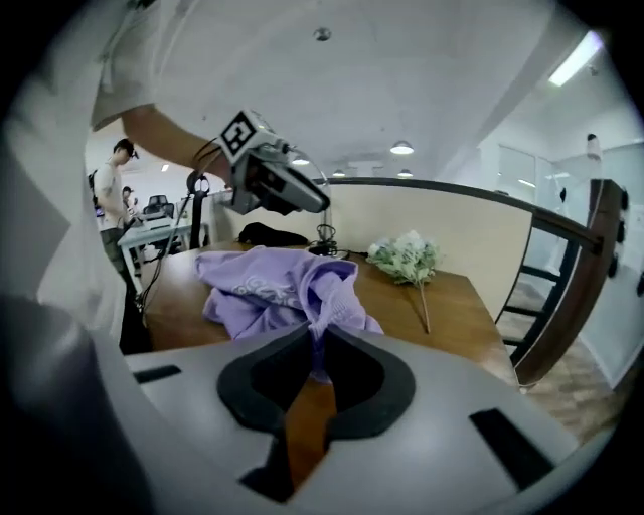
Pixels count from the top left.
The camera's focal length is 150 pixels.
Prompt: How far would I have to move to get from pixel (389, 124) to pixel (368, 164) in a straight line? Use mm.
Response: 1957 millimetres

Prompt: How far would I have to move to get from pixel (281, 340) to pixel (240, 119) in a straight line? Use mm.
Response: 264 millimetres

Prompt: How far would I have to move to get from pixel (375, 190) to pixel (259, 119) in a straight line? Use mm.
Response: 416 millimetres

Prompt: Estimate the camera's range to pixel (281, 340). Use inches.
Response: 3.0 inches

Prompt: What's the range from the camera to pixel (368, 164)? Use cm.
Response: 490.2 centimetres

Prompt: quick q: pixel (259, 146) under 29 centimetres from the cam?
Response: Yes

